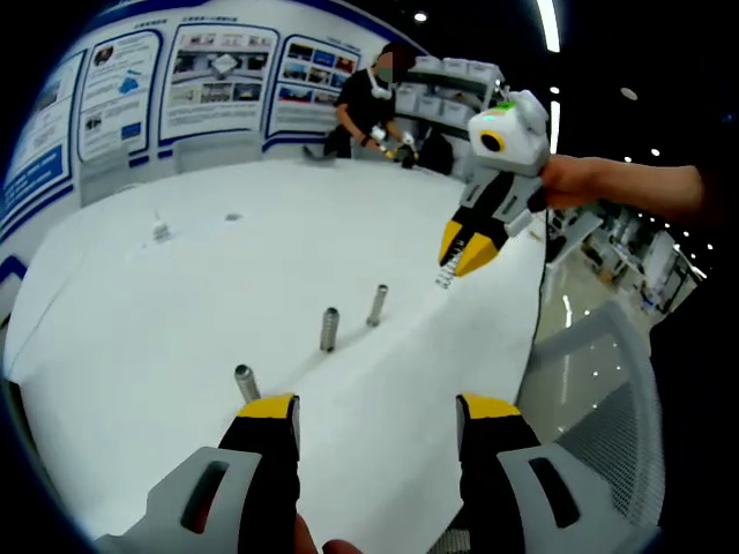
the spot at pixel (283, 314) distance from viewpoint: 28.6 cm
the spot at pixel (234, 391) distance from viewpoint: 19.1 cm
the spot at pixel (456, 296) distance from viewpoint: 40.2 cm
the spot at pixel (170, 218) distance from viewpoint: 40.6 cm
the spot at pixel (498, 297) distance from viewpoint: 43.1 cm
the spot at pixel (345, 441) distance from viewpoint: 18.2 cm
